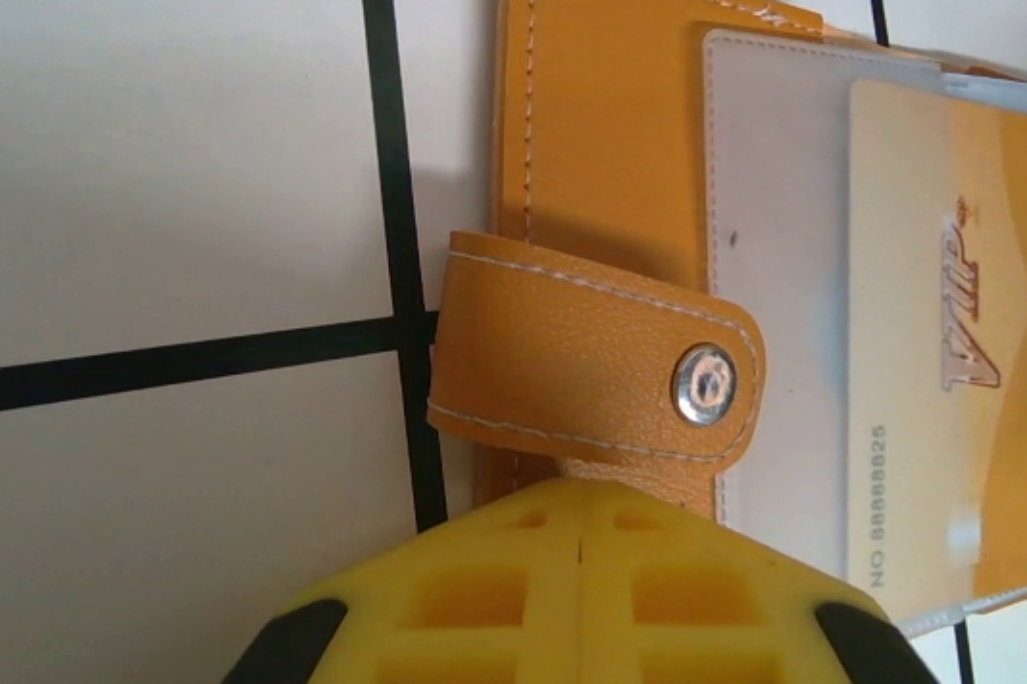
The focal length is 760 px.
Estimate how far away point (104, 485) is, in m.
0.073
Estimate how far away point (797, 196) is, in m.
0.113
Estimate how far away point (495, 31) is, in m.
0.101
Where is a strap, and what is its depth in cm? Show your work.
Position in the image: (558, 356)
Endpoints: (581, 459), (614, 270)
Size in pixels = √((614 - 581)² + (459 - 270)²) = 192 px
Physical size ≈ 2.0 cm
Depth = focal length × physical size / size in pixels = 760 × 2.0 / 192 = 7.9 cm
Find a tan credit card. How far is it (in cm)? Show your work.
Position in the image: (951, 462)
Endpoints: (951, 98), (951, 604)
Size in pixels = 604 - 98 = 506 px
Physical size ≈ 8.6 cm
Depth = focal length × physical size / size in pixels = 760 × 8.6 / 506 = 12.9 cm
